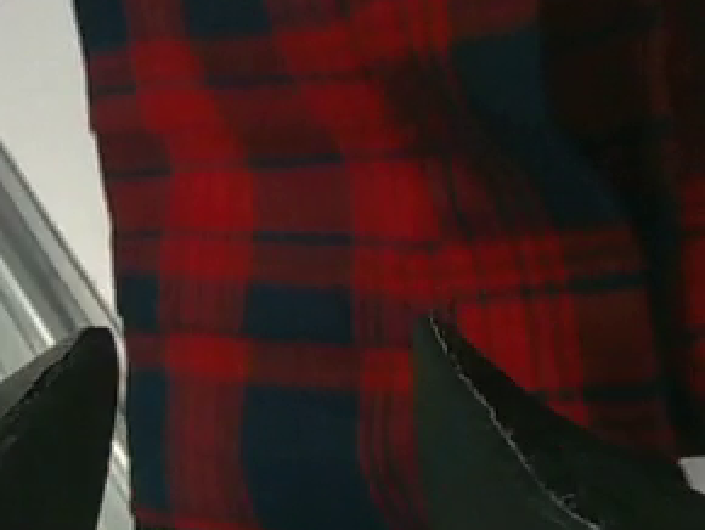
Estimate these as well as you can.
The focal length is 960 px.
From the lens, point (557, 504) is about 3.1 in away.
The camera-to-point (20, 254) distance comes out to 15.6 in.
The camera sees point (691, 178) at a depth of 8.2 in.
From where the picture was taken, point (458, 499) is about 4.3 in away.
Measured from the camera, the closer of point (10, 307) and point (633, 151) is point (633, 151).
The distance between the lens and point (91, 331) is 5.4 in.
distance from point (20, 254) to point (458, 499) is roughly 12.9 in
